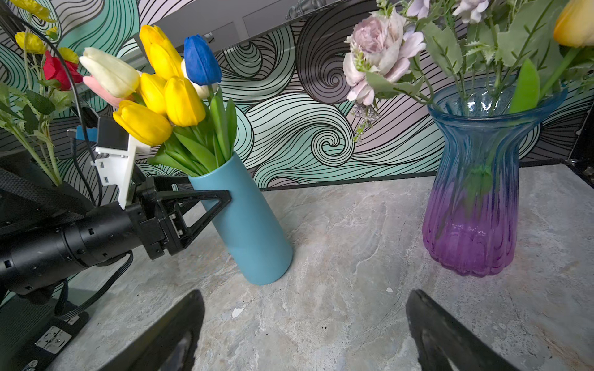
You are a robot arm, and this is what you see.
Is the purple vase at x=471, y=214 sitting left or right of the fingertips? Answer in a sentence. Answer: To reach the purple vase at x=471, y=214, the hand has to go right.
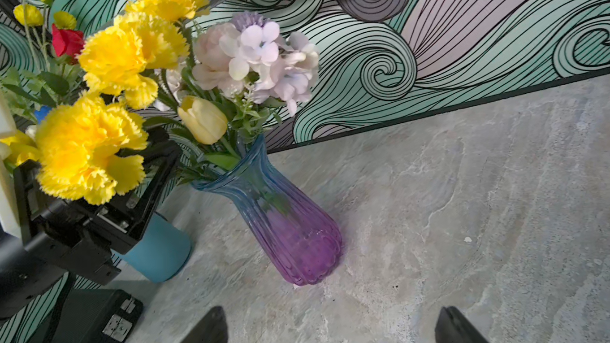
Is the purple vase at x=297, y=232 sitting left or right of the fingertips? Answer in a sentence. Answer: To reach the purple vase at x=297, y=232, the hand has to go left.
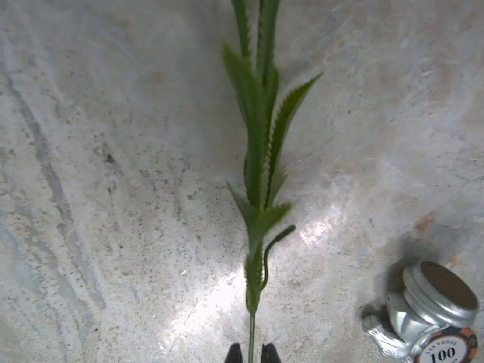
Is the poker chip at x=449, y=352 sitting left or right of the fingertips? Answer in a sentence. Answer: To reach the poker chip at x=449, y=352, the hand has to go right.
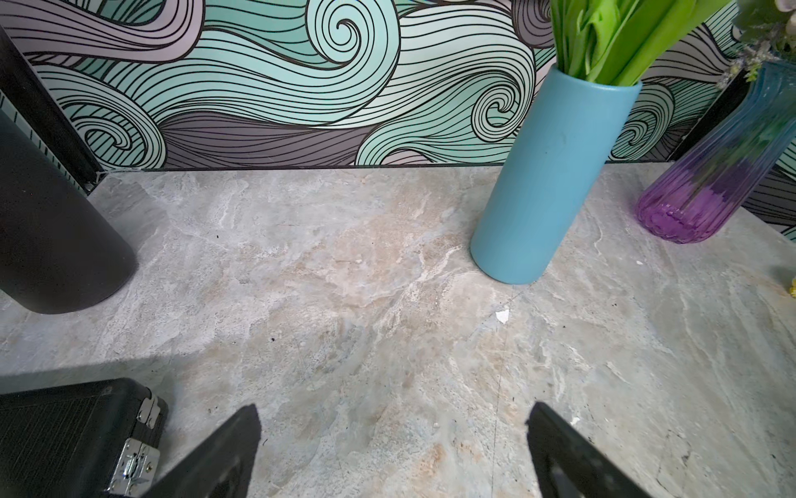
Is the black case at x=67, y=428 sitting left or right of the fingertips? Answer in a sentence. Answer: To reach the black case at x=67, y=428, the hand has to go left.
